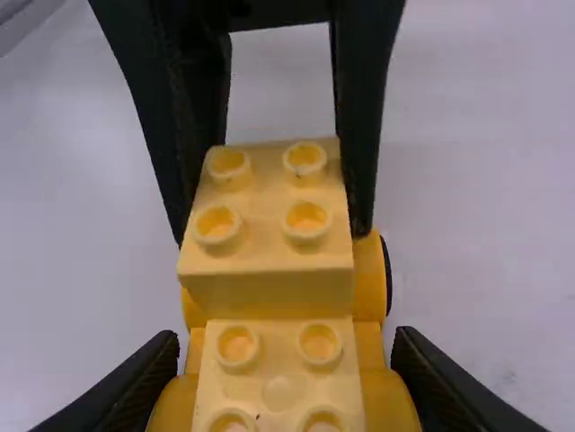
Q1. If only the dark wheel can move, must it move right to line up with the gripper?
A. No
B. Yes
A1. A

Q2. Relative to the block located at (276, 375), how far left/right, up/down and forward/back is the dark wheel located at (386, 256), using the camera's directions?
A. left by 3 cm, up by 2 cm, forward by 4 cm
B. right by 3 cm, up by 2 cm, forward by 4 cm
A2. B

